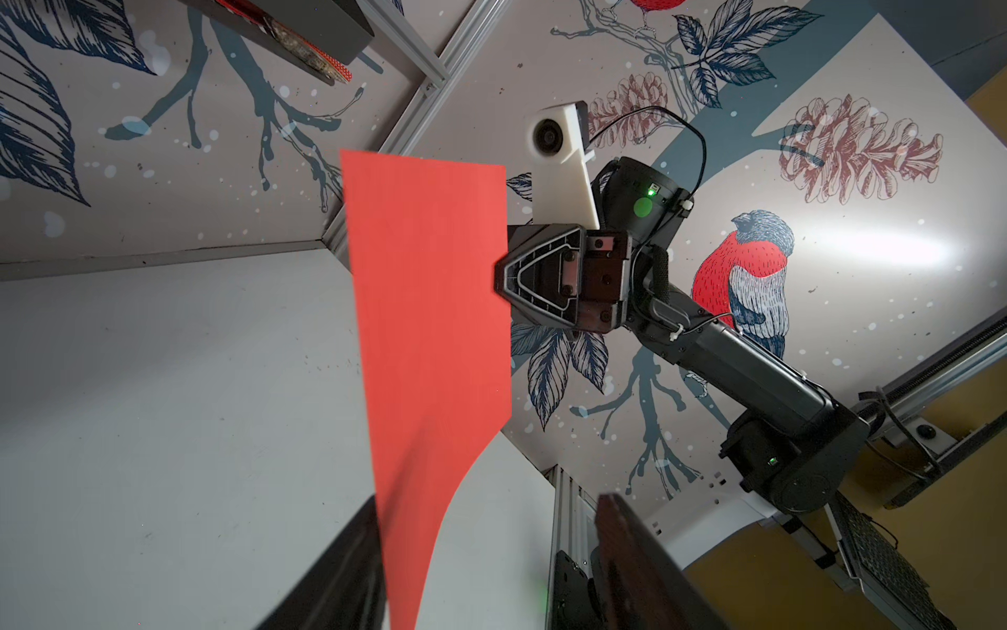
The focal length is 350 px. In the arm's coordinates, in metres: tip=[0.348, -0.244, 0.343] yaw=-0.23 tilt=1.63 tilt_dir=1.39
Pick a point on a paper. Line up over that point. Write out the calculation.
Paper: pixel (431, 300)
Where the gripper would land: (424, 575)
Offset right in the image ≈ -0.043 m
Offset up in the image ≈ 0.039 m
Image right, in the arm's axes = (cos(yaw), sin(yaw)) = (cos(-0.23), sin(-0.23)) = (0.974, -0.228)
Image up, in the arm's axes = (-sin(yaw), cos(yaw)) = (0.228, 0.974)
Move = offset right × image right + offset up × image up = -0.043 × (0.974, -0.228) + 0.039 × (0.228, 0.974) = (-0.033, 0.048) m
Target = tip + move = (0.348, -0.244) + (-0.033, 0.048) = (0.315, -0.196) m
Length of the move = √((-0.033)² + 0.048²) = 0.058 m
Lined up already (within 0.02 m)? 0.058 ≥ 0.02, so no
